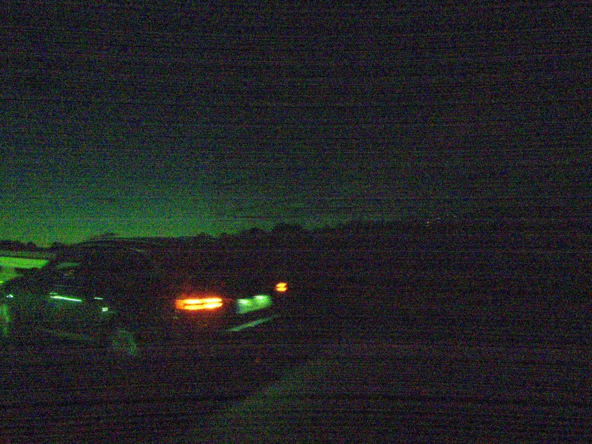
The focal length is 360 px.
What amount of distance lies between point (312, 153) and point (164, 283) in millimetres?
23316

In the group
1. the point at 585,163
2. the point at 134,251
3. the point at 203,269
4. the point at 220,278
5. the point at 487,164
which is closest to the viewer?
the point at 220,278

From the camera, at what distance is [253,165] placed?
3048cm

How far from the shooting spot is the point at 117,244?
4083 millimetres

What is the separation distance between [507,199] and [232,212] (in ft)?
57.7

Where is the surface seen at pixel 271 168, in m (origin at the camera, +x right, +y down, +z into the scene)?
(-1.93, -4.11, 29.23)

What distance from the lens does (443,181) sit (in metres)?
19.8

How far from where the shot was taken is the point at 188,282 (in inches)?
130

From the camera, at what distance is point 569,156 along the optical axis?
18.5 meters

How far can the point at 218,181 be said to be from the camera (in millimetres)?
28025

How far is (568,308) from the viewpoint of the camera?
7.63 metres

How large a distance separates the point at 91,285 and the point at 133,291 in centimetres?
82

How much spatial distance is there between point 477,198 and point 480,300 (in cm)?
1147

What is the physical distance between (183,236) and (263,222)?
67.5ft

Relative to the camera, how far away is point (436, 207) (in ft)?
68.0

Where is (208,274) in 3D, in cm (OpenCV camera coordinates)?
(-82, 48, 347)

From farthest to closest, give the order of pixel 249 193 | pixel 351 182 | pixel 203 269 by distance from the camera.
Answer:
pixel 249 193, pixel 351 182, pixel 203 269

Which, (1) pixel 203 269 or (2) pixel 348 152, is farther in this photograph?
(2) pixel 348 152

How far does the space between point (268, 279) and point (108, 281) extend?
1831 mm

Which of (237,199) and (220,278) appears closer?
(220,278)

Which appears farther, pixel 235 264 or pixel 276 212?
pixel 276 212

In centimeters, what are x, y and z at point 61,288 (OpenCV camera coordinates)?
(-271, 74, 432)

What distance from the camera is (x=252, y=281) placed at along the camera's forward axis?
119 inches
